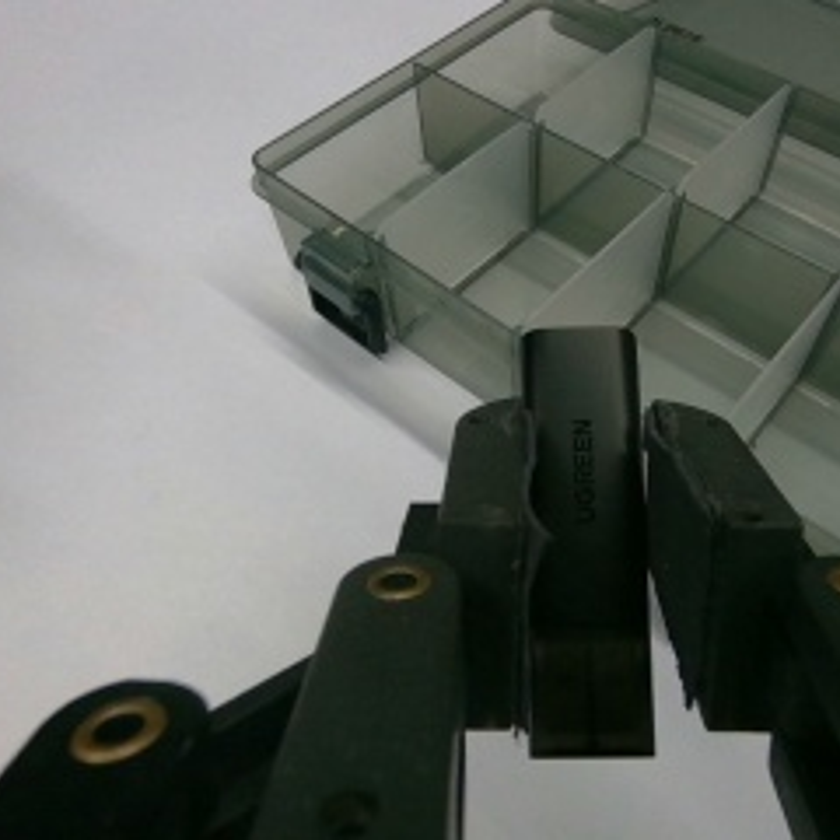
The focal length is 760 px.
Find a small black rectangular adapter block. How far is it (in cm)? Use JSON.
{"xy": [582, 526], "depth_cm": 8.8}
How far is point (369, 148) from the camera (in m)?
0.236
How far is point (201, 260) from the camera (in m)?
0.242
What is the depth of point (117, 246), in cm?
24.5
